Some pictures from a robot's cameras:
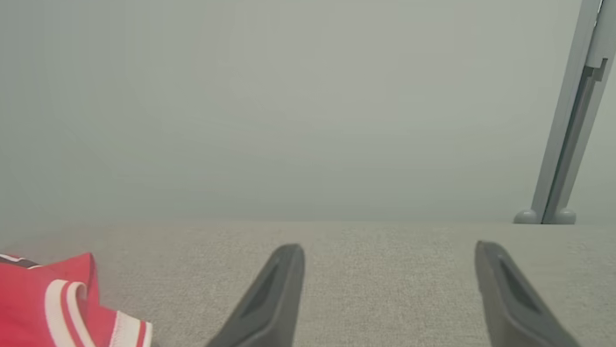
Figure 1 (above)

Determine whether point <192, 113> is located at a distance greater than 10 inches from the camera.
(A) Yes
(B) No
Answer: A
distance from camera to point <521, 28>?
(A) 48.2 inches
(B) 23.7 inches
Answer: B
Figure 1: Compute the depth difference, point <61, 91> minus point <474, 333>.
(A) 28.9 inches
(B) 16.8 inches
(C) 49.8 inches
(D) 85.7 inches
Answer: B
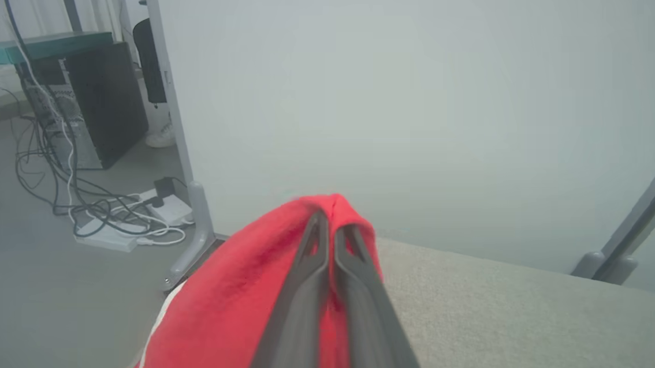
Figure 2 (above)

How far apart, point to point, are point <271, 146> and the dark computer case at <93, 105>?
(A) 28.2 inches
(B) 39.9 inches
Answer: B
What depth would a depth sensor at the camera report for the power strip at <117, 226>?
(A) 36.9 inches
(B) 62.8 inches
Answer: A
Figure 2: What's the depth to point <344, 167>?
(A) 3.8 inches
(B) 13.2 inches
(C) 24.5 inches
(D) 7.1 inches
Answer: C
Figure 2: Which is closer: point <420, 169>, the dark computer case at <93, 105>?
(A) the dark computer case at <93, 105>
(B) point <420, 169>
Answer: B
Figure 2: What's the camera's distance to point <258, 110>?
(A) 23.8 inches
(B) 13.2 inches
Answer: A
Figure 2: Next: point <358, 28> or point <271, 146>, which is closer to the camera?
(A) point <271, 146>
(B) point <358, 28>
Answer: B
